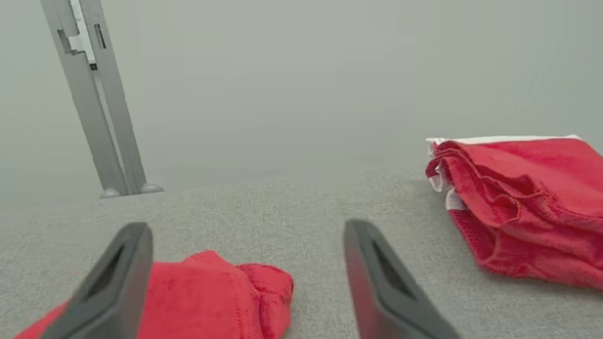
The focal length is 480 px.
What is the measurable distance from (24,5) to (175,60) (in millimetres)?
225

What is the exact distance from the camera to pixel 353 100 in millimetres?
762

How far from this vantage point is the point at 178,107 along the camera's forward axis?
0.732 metres

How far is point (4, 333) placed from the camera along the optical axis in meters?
0.284

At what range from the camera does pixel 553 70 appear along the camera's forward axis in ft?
2.572

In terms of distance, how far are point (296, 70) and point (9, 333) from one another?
545mm

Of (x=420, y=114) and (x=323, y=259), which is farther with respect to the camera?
(x=420, y=114)

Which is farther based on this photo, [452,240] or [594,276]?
[452,240]

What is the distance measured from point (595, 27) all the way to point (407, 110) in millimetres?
284

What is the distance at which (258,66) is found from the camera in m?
0.722

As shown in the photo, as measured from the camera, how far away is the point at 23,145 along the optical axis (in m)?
0.724

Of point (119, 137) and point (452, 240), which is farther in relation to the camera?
point (119, 137)

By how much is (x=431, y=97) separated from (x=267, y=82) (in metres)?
0.250

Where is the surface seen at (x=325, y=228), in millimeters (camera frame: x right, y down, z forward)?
(18, 46, 382)

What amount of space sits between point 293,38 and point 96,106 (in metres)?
0.317

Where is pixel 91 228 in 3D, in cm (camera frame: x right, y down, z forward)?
(-18.6, 5.2, 40.6)

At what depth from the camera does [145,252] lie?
0.099 metres

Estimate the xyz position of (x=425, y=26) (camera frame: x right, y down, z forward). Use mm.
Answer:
(173, -202, 730)

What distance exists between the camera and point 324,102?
29.80 inches

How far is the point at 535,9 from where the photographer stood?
2.431ft

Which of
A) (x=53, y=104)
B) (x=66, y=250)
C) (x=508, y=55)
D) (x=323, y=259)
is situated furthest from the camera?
(x=508, y=55)

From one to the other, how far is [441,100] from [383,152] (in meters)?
0.115

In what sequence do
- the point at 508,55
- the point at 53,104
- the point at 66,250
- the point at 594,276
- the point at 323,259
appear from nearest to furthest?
1. the point at 594,276
2. the point at 323,259
3. the point at 66,250
4. the point at 53,104
5. the point at 508,55
